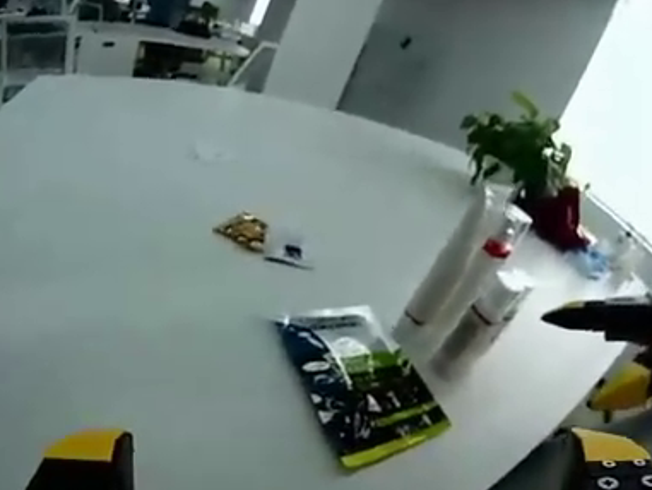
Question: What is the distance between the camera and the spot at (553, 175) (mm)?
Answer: 877 mm

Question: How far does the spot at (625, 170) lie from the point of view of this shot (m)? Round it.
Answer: 1.74 m

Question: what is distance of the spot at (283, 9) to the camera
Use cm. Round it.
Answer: 250 cm

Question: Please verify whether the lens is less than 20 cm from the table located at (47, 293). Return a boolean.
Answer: false

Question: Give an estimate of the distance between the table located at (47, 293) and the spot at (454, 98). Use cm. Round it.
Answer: 313 cm

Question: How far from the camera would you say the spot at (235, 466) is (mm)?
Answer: 202 mm

